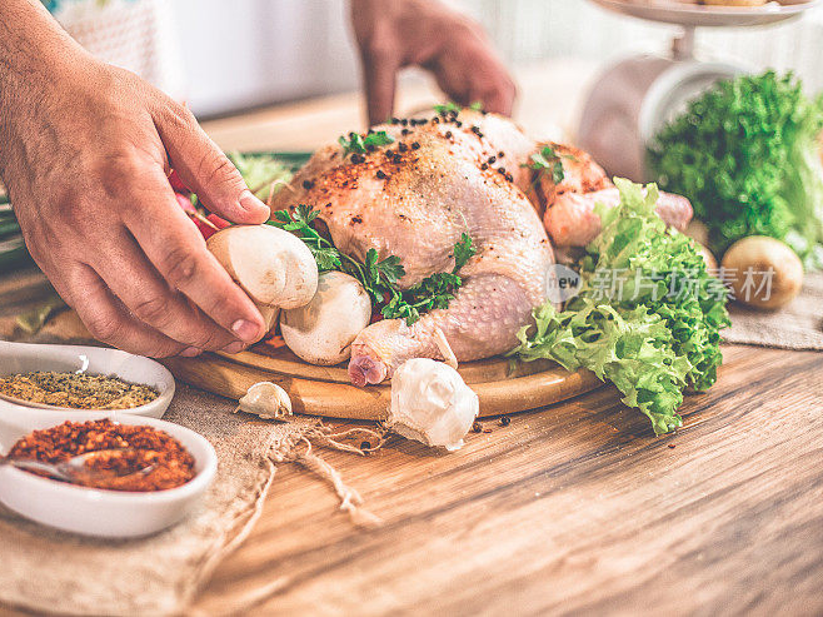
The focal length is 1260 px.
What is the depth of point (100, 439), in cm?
64.4
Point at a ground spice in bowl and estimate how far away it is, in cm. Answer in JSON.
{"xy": [119, 463], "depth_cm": 63.2}
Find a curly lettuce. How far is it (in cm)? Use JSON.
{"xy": [638, 312], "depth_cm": 77.3}
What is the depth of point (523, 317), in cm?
77.5
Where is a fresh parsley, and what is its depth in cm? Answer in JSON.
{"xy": [380, 268], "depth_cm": 77.2}
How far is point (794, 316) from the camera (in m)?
0.889
